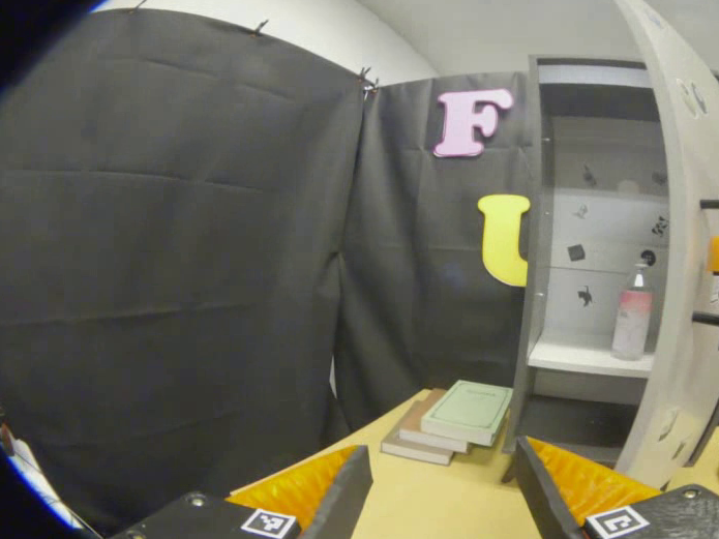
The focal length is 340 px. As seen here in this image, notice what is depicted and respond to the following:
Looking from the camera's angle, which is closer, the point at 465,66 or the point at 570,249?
the point at 570,249

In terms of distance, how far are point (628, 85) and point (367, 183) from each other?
3.337 ft

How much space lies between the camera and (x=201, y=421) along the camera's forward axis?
0.900 metres

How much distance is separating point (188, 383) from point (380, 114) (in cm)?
138.1

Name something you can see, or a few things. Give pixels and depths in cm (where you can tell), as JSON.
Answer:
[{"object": "grey cabinet door", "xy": [681, 215]}, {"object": "wooden table", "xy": [424, 515], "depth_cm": 48.3}]

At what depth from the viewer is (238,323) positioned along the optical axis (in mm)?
1024

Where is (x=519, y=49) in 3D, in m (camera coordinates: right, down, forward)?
(1.142, -2.116, 1.910)

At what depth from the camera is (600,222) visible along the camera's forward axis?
25.50 inches

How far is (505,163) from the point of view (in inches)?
39.18

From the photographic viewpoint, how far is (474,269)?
1025 millimetres

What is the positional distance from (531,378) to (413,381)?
61.7 cm

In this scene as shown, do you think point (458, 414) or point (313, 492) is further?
point (458, 414)

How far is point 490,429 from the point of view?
619 millimetres

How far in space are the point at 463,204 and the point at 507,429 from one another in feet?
2.699

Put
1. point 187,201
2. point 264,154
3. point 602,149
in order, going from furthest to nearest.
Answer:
point 264,154 > point 187,201 > point 602,149

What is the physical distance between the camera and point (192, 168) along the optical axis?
0.920 m

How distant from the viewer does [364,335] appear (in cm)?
124.9

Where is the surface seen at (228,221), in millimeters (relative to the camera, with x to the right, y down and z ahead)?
(-435, -173, 1011)
